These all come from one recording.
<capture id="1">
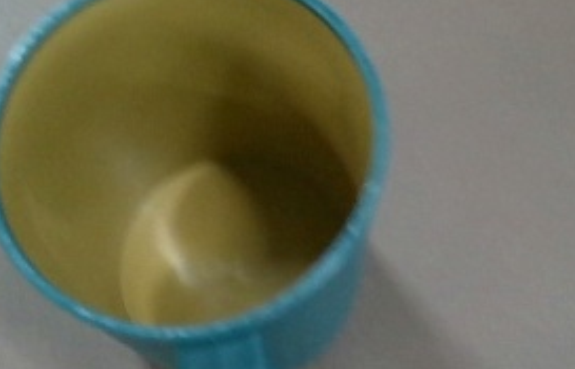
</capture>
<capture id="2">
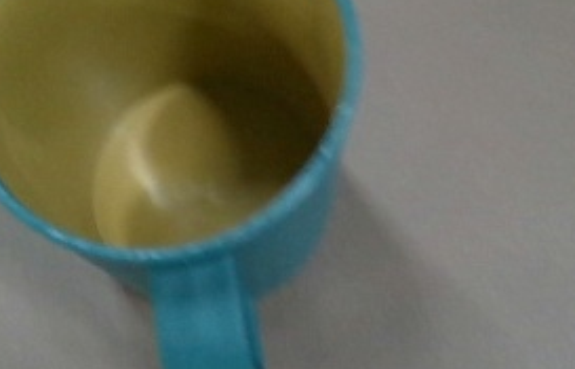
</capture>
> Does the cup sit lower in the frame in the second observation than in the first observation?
No
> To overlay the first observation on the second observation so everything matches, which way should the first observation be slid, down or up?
Up
